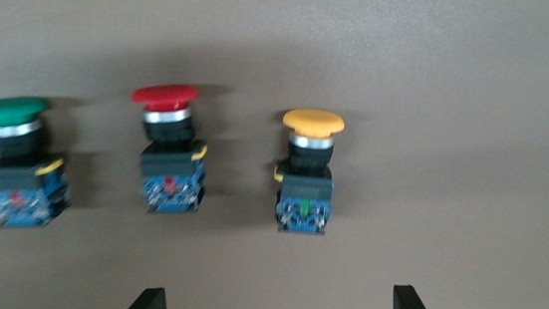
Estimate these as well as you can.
Measured from the camera, the yellow button seen at (308, 122) is 9 inches away.
